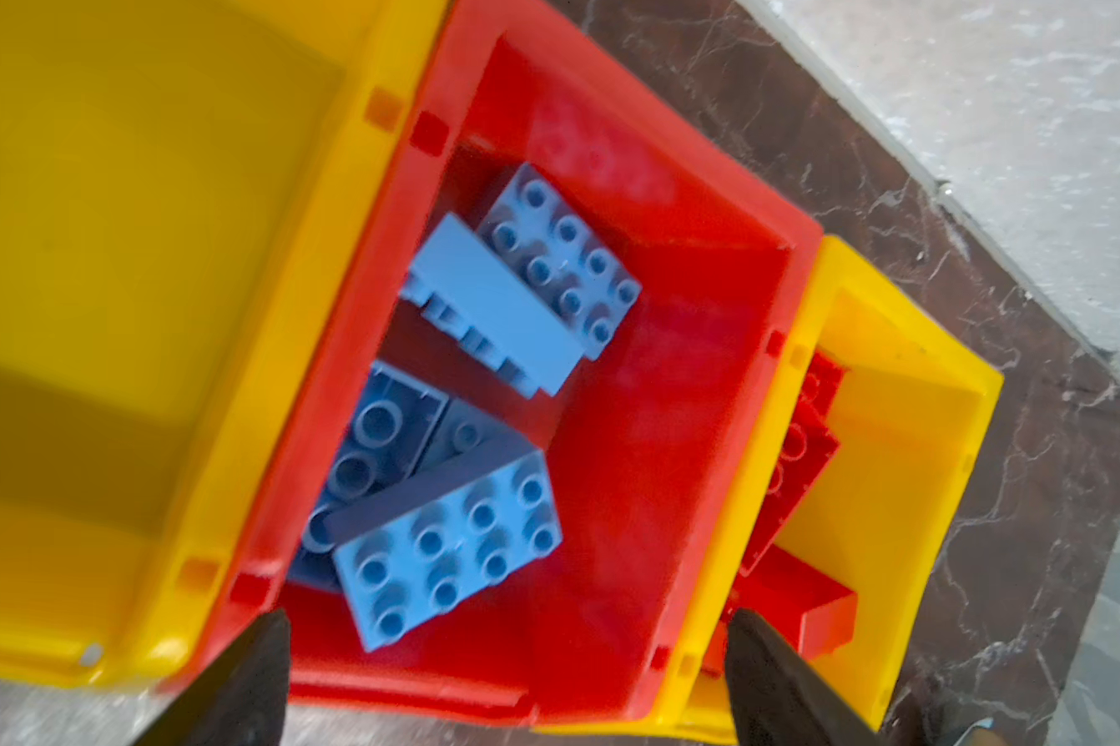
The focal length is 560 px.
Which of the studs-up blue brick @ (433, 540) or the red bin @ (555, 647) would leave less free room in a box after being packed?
The red bin

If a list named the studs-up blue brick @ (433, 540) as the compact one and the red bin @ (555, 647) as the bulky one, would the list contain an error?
No

